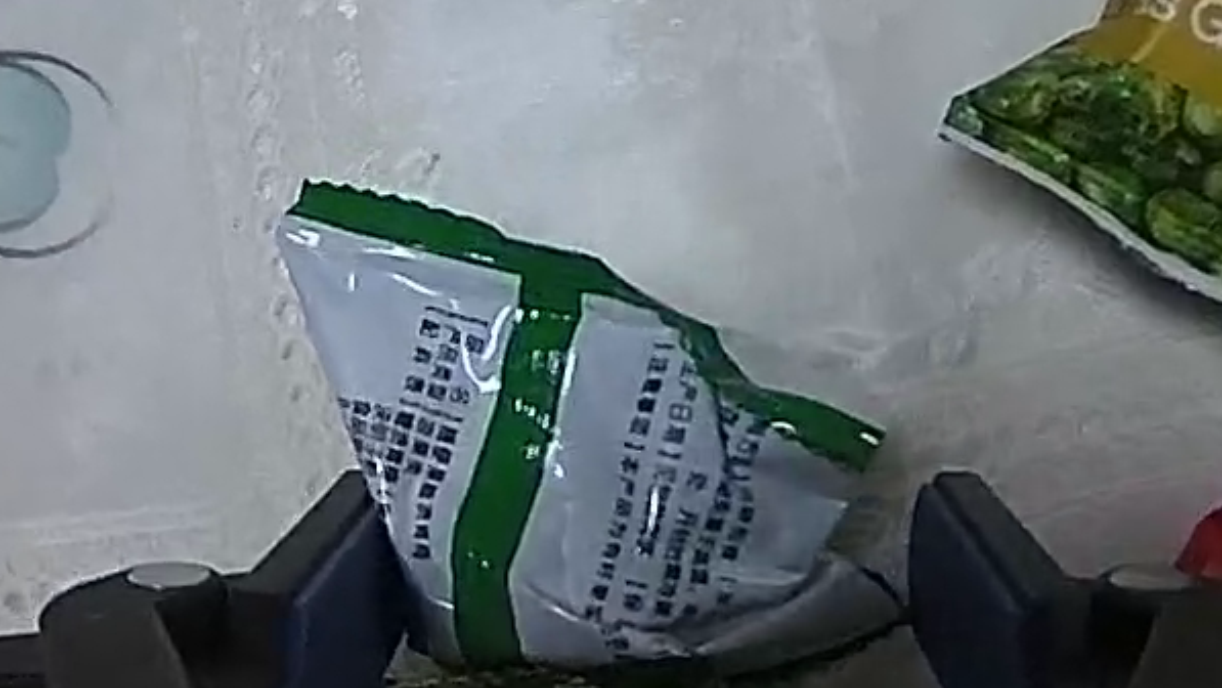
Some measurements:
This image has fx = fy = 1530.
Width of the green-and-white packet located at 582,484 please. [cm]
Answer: 5.1 cm.
